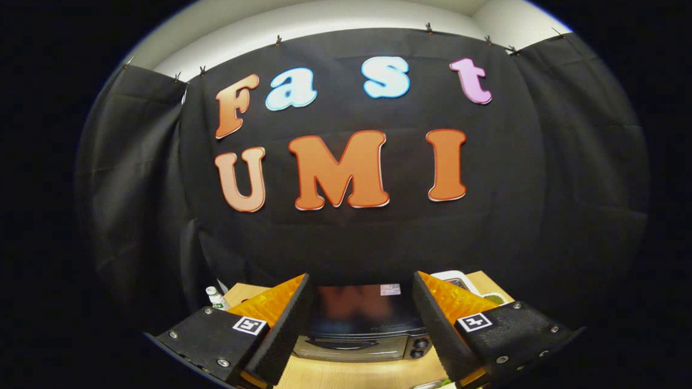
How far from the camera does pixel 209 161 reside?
80.6cm

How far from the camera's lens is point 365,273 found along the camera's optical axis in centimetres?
73.6

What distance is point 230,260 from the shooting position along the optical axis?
2.834ft

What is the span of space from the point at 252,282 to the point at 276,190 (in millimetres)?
597

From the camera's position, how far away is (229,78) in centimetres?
73.5

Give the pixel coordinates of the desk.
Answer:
(354, 381)

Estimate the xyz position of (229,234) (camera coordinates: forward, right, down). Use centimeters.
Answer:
(83.7, -57.0, 21.8)

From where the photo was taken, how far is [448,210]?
2.188ft

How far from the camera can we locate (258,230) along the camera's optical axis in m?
0.79

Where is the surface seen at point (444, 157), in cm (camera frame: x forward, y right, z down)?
(64.5, 35.3, -15.5)

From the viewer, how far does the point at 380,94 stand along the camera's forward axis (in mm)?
648

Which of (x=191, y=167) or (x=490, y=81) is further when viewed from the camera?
(x=191, y=167)

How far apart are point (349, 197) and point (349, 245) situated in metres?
0.21

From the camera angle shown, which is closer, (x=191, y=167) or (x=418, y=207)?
(x=418, y=207)

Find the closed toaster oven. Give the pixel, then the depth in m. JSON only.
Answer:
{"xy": [363, 327], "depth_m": 0.297}

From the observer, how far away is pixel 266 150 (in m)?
0.73

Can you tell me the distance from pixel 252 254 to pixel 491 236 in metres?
1.06

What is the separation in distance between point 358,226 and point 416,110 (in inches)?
21.01

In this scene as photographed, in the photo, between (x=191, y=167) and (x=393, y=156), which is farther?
(x=191, y=167)
